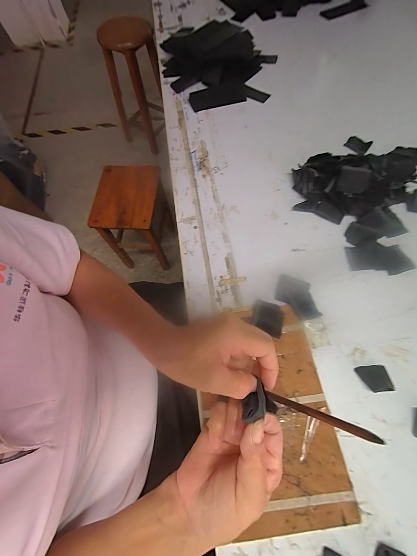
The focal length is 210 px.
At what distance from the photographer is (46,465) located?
17.1 cm

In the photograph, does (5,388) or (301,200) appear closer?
(5,388)

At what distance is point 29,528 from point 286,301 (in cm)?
37.1

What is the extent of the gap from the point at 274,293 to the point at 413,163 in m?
0.449

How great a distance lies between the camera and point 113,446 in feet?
0.908

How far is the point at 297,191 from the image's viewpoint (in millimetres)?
461

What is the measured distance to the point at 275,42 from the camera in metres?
0.760

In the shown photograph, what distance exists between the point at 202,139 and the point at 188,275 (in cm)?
38.2

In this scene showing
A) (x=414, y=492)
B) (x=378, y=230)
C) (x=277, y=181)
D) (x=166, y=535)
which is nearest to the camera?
(x=166, y=535)

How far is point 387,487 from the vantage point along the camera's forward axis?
11.56 inches

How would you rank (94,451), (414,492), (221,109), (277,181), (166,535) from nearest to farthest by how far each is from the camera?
(166,535) < (94,451) < (414,492) < (277,181) < (221,109)

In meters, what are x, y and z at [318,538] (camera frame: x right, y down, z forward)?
(0.135, 0.320, 0.277)

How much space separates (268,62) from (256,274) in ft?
2.366

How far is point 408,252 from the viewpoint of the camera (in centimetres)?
41.0

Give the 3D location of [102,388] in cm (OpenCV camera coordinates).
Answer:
(-13.5, 14.0, 27.5)

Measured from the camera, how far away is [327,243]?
1.382 feet

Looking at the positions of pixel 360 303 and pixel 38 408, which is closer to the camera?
pixel 38 408

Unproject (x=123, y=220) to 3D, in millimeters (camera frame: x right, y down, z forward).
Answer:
(-326, -222, 809)

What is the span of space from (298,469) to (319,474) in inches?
1.05

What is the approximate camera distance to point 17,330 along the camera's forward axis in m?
0.168

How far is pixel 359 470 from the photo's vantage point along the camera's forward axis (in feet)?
0.985

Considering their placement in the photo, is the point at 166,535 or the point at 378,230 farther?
the point at 378,230

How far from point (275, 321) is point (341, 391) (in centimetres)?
13.7
